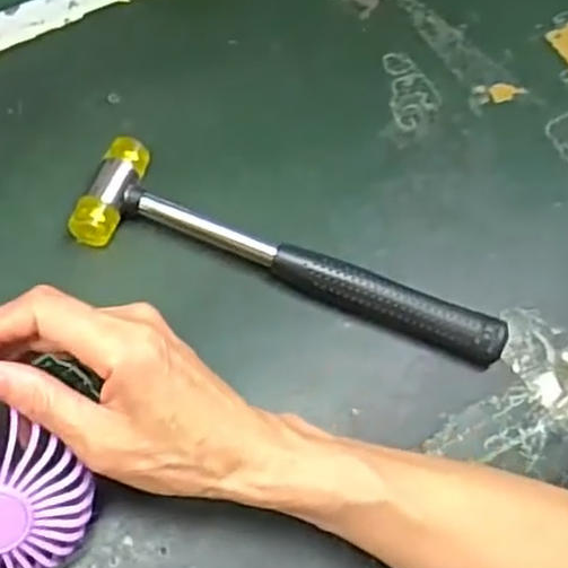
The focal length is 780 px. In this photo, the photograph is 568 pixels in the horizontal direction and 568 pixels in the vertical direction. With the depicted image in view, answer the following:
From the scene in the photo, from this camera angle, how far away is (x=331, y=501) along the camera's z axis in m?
0.328

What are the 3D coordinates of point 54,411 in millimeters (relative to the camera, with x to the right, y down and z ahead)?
(-91, 51, 300)

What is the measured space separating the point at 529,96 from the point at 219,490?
1.127 ft

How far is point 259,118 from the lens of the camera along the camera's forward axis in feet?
1.579

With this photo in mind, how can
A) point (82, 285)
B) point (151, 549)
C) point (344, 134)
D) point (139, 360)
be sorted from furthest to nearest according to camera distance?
point (344, 134)
point (82, 285)
point (151, 549)
point (139, 360)

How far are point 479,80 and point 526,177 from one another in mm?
76

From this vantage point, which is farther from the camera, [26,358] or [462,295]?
[462,295]

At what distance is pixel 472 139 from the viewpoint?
0.497m

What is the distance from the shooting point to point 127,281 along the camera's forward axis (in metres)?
0.423

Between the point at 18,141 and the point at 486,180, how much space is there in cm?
28.2

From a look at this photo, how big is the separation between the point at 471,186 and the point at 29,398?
11.82 inches

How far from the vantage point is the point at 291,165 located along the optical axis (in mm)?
472

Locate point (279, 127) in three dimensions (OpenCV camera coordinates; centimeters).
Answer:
(-0.4, -9.6, 48.0)

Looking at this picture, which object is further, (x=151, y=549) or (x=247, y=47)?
(x=247, y=47)

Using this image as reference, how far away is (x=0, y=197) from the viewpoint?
0.430 m

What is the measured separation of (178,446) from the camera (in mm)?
308

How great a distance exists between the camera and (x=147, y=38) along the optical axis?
49.5 cm

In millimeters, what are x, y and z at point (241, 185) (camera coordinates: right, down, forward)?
(-26, -58, 462)

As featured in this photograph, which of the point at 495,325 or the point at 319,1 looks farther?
the point at 319,1

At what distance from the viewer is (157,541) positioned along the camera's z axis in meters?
0.365

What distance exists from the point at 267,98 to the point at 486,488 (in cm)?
26.6

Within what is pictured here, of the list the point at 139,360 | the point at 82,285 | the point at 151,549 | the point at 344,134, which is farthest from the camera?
the point at 344,134

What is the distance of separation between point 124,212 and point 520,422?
242 mm
